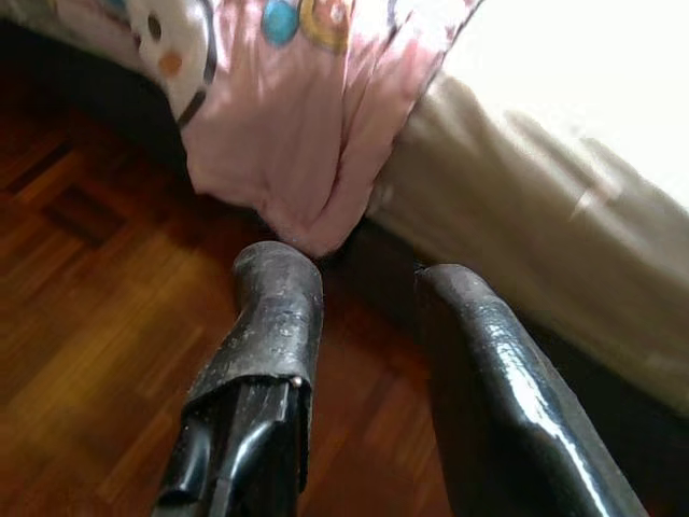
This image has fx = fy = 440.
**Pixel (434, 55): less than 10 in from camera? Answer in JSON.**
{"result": false}

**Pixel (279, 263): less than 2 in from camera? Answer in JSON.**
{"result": false}

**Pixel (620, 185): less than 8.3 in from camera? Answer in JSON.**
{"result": false}

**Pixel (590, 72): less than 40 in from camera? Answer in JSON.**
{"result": true}

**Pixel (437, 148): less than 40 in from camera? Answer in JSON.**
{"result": true}

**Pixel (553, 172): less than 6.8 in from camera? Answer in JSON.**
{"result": false}

